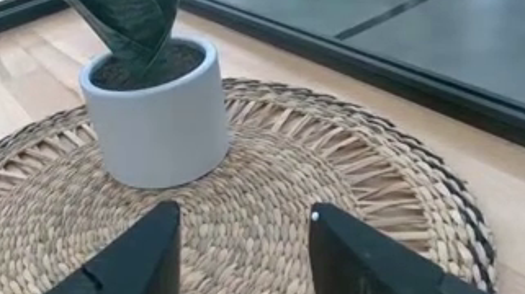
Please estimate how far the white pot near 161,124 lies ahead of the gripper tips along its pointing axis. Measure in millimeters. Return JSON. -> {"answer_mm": 228}
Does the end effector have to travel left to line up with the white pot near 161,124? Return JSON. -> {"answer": true}
